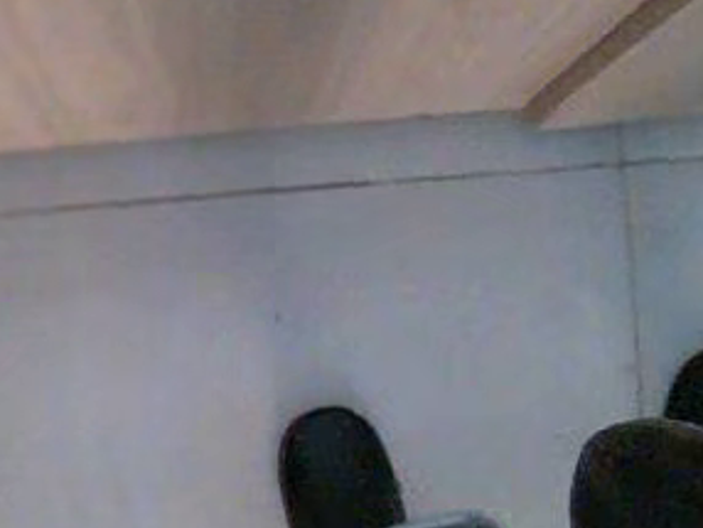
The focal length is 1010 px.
What's the distance to the surface at [70, 450] from the camera position, in millimetres? -> 603 millimeters
Estimate the camera's range to the surface at [569, 195]. [millimetres] -> 659 millimeters
How far is the surface at [458, 256] from me, looking through this camera, in millimetres? -> 646 millimeters
Length of the straight line joining the surface at [419, 146] and the surface at [404, 131], in millimetres? -> 13 millimeters
Let me know whether the surface at [419, 146] is farther from the camera than 2000 millimeters. -> No
Need depth of the surface at [200, 136] from the camera. [millimetres] -> 627 millimeters
Tell me how far into the scene the surface at [404, 131] sits, measured from the camera. [millimetres] -> 647 millimeters
